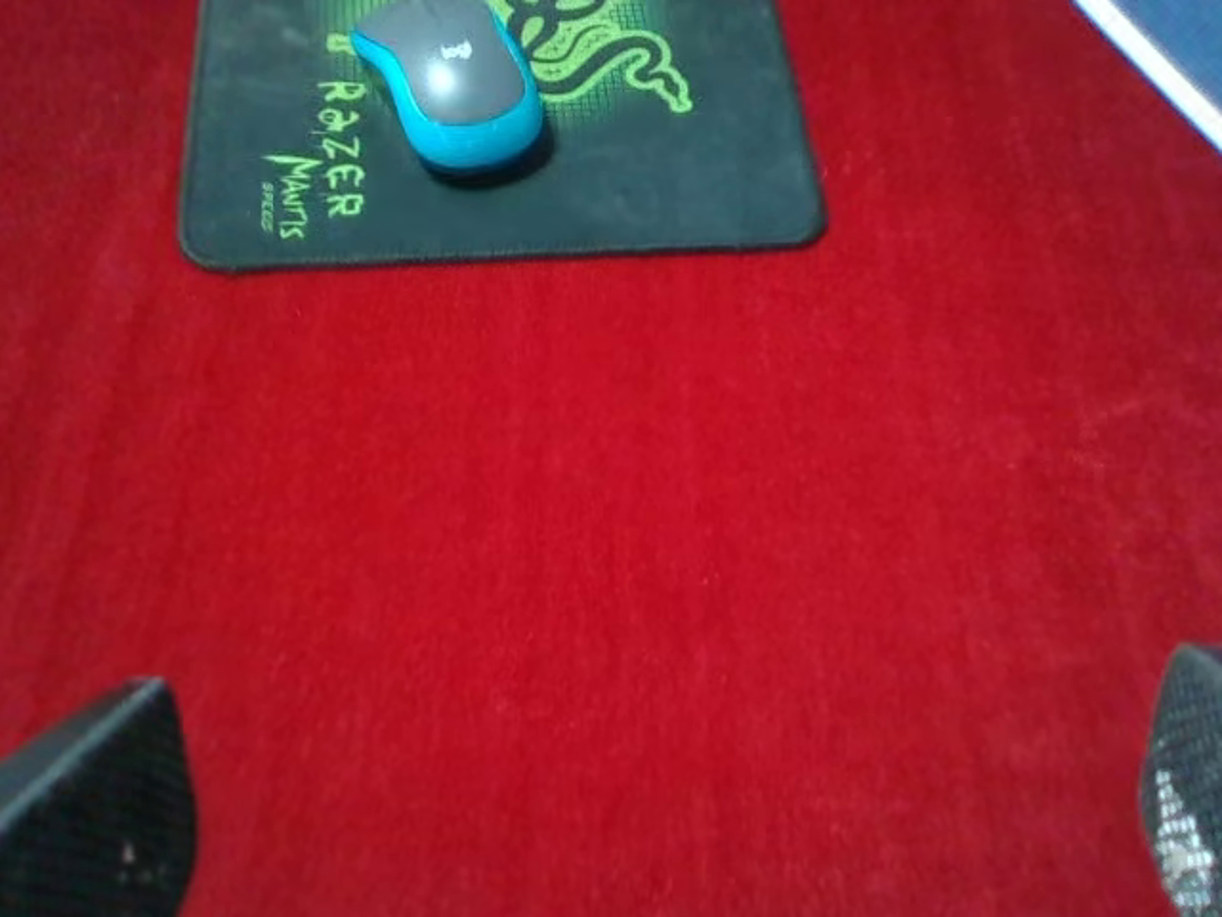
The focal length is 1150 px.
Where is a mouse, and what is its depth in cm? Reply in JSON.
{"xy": [451, 65], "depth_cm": 43.2}
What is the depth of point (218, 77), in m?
0.472
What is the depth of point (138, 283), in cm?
42.1
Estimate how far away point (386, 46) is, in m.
0.444
